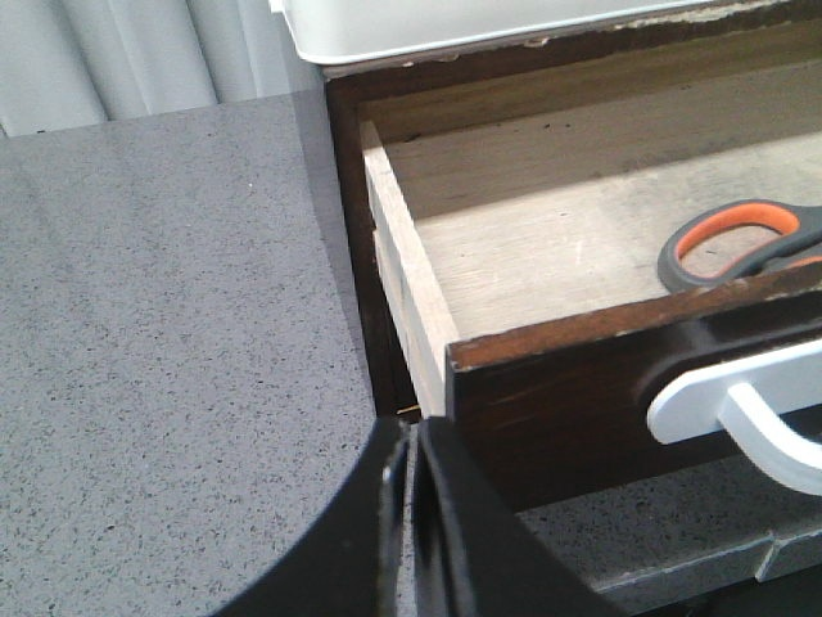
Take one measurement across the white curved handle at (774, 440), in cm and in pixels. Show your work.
Physical size: about 1.3 cm
Edge pixels: (755, 463), (786, 427)
Size in the image = sqrt((786 - 755)^2 + (463 - 427)^2) = 48 px
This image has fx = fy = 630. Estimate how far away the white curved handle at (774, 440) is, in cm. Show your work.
Depth = focal length * physical size / size in the image = 630 * 1.3 / 48 = 17.1 cm
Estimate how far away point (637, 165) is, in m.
0.330
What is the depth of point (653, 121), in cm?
33.7
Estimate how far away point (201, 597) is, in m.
0.306
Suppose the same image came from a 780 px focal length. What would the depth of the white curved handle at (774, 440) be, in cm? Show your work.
Depth = focal length * physical size / size in the image = 780 * 1.3 / 48 = 21.1 cm
